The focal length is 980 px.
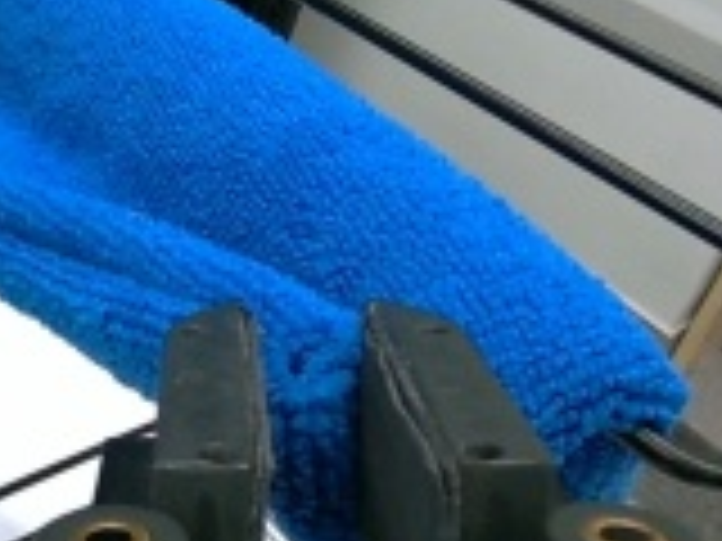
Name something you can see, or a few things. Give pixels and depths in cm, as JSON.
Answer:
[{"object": "blue fabric", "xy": [259, 205], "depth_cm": 15.1}]

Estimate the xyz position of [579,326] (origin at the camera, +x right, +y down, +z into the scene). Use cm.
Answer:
(2.2, 0.6, 10.6)

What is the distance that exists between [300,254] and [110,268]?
2.8cm

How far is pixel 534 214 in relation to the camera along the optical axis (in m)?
1.637

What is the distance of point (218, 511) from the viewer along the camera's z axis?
7.1 centimetres

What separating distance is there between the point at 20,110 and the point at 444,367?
0.377ft

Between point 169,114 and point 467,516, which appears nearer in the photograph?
point 467,516

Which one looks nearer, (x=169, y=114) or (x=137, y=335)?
(x=137, y=335)

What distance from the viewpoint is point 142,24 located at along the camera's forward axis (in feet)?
0.572

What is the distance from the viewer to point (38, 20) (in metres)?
0.179

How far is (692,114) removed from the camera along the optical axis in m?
1.412

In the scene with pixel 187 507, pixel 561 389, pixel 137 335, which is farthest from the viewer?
pixel 137 335

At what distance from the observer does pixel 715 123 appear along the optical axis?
1.392 m

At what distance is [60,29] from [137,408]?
1.021ft

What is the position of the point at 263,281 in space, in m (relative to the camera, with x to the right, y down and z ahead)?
(-0.013, 0.002, 0.129)

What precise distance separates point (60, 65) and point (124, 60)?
1.3 centimetres

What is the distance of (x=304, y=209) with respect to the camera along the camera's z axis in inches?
5.78

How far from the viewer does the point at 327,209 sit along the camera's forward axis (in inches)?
5.78
